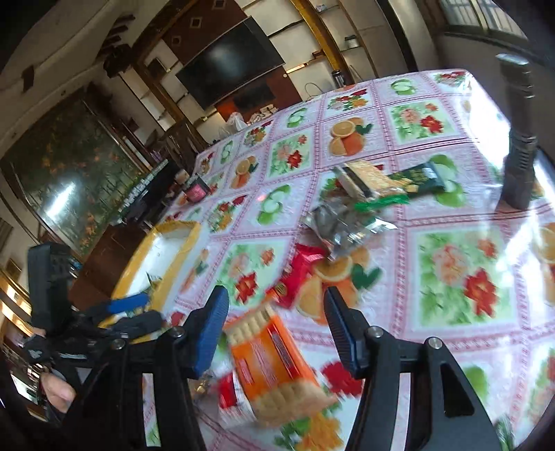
Input: Find the orange cracker pack and give the pixel.
Output: (274, 361)
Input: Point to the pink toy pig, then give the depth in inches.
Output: no pink toy pig in this image
Input: Which is the more faraway one, the silver pack at (340, 226) or pixel (244, 127)?
Output: pixel (244, 127)
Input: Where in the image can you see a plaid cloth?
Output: no plaid cloth in this image
Input: Distance of pixel (329, 369) from the lens? Report lengths in inches.
Output: 5.7
Input: Tell me how far it is between pixel (173, 110) and the red pack at (298, 274). Report lengths in inches.
Output: 125.2
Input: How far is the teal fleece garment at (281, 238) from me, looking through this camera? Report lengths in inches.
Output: no teal fleece garment visible
